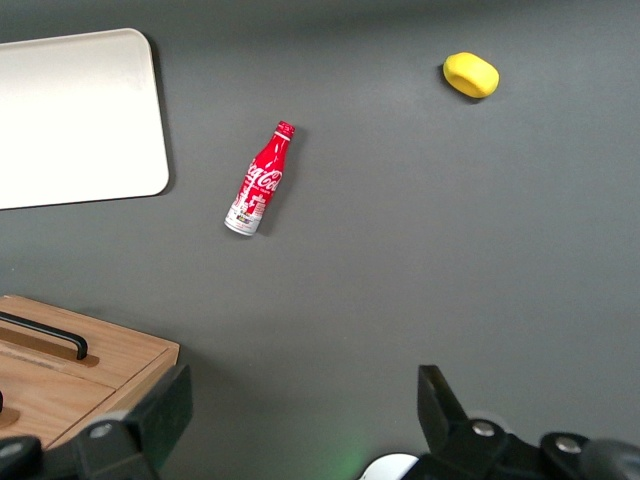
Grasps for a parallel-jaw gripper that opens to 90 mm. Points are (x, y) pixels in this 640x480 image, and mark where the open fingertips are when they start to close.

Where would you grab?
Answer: [[463, 48], [473, 106]]

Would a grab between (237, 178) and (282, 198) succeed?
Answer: Yes

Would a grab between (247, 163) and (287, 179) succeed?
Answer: Yes

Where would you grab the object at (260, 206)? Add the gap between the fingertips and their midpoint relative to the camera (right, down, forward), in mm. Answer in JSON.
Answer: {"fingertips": [[244, 168], [283, 188]], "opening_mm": 70, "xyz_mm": [-97, -99, 621]}

